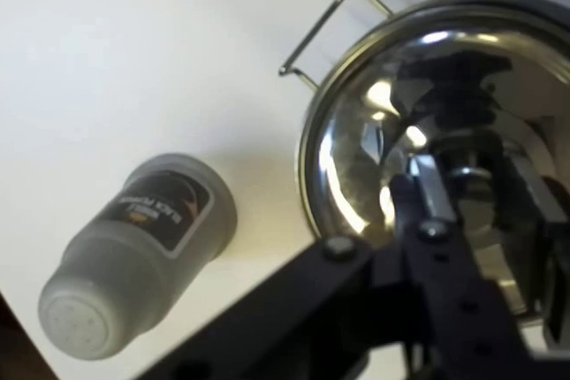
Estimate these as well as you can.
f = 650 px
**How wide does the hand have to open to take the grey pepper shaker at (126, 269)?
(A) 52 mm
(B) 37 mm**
(B)

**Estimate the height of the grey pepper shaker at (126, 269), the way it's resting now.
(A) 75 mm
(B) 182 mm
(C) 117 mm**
(A)

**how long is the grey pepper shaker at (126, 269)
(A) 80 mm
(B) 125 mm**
(A)

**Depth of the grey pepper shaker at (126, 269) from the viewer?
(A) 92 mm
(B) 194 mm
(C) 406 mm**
(B)

